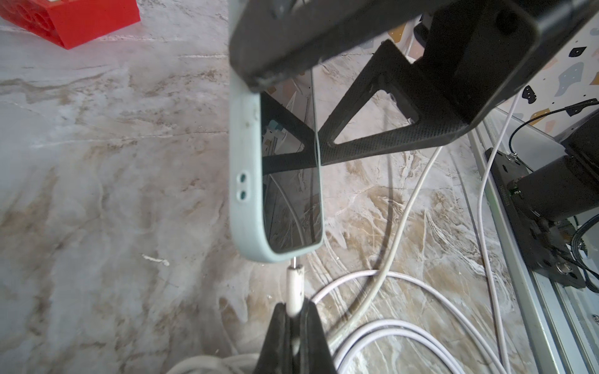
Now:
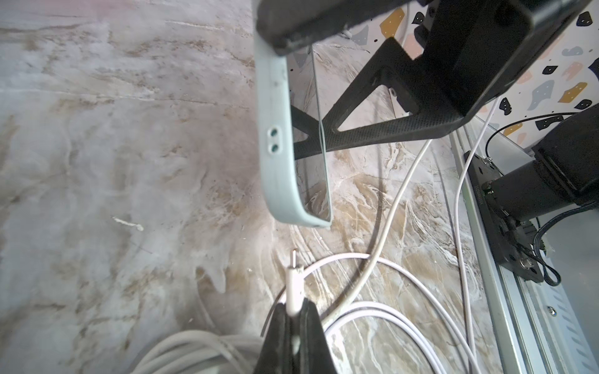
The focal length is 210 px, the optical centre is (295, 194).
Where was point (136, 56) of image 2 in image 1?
[154, 95]
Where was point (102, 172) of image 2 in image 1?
[130, 212]
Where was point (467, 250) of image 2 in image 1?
[494, 257]
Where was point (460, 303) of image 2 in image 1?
[490, 317]
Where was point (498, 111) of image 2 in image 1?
[521, 100]
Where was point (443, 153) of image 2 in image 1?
[462, 153]
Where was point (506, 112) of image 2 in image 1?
[531, 101]
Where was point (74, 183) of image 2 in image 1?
[107, 225]
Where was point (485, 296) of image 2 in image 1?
[519, 307]
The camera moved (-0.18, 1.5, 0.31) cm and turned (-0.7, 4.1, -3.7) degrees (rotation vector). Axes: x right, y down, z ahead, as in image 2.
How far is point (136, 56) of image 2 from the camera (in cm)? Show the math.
In image 1: (154, 95)
Lens distortion: small, but non-square pixels can throw off triangulation
Depth ~ 18.5 cm
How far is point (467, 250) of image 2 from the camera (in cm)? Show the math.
In image 1: (494, 257)
Lens distortion: small
Without the rotation = (494, 257) rotated by (0.7, -4.1, 3.7) degrees = (463, 262)
Parallax in y = 262 - 250 = 12 px
Pixels from centre = 262 - 194 = 68 px
Depth = (focal length * move down - pixels from centre * move ahead) / parallax = (210 * 1.5 - 68 * 0.31) / 12 = (315 - 21.08) / 12 = 293.92 / 12 = 24.5 cm
